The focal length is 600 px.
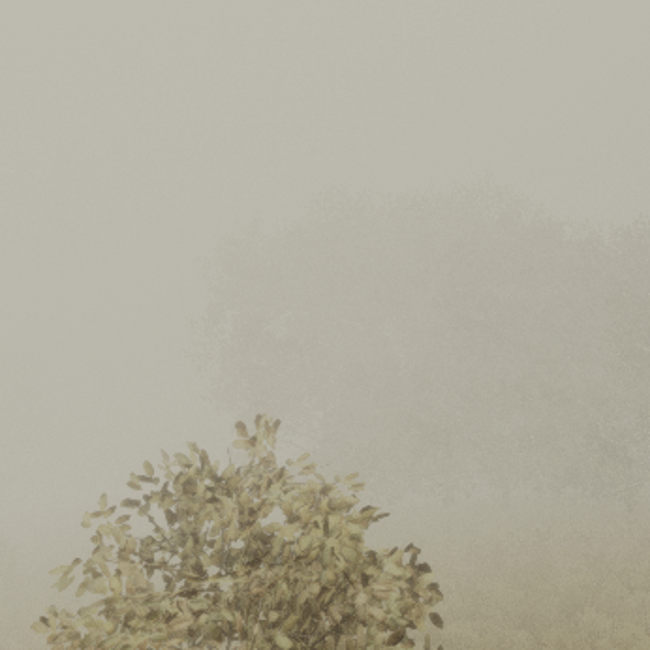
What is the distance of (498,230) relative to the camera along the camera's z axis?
2872 centimetres

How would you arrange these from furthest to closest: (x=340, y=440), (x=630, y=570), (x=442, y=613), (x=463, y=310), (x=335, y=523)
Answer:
(x=340, y=440), (x=463, y=310), (x=630, y=570), (x=442, y=613), (x=335, y=523)

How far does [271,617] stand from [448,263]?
23152mm

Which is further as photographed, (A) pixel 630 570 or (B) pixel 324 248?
(B) pixel 324 248

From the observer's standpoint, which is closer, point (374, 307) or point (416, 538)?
point (416, 538)

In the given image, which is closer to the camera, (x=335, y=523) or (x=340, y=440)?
(x=335, y=523)

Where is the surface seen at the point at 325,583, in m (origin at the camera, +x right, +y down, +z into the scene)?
(0.07, 2.28, 5.92)

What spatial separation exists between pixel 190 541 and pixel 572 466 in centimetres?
2468

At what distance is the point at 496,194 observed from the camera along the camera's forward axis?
98.4ft

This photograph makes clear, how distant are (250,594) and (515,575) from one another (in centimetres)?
1083

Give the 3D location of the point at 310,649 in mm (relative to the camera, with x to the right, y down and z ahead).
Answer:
(-56, 2759, 5822)

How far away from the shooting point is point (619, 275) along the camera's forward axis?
83.1 feet

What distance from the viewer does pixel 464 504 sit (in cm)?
3264

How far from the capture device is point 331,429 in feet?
108

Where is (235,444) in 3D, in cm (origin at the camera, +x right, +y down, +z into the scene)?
(-82, 112, 633)

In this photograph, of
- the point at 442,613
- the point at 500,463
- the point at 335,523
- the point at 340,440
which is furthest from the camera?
the point at 340,440

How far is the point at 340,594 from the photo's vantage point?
6055 mm

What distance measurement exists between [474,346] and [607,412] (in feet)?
23.2

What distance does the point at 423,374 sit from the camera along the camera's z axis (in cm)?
3148

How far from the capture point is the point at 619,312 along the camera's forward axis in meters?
22.8

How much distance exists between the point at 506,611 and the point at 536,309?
1576 cm

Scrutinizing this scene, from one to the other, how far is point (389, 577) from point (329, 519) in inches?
50.4
